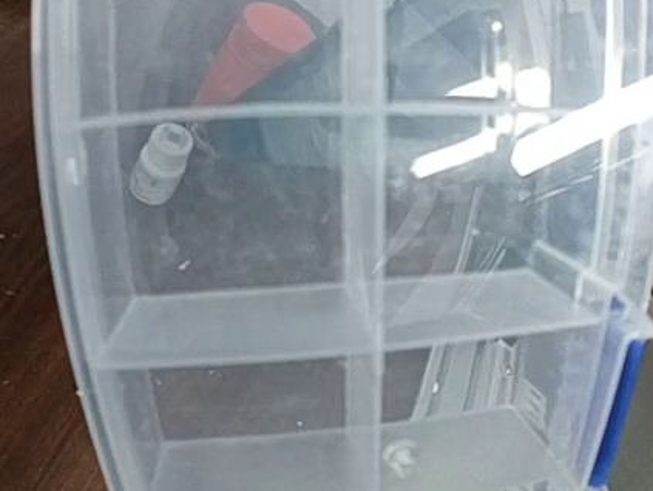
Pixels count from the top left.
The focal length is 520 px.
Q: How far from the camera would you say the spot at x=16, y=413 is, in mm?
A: I'd estimate 216 mm.
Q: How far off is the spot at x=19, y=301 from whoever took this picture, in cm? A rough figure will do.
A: 24 cm.
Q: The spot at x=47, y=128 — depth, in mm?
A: Maybe 45 mm.
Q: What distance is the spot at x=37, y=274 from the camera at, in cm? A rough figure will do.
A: I'd say 26 cm.
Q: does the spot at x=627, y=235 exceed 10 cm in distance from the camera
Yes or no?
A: no
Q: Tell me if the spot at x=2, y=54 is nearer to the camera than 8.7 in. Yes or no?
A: no
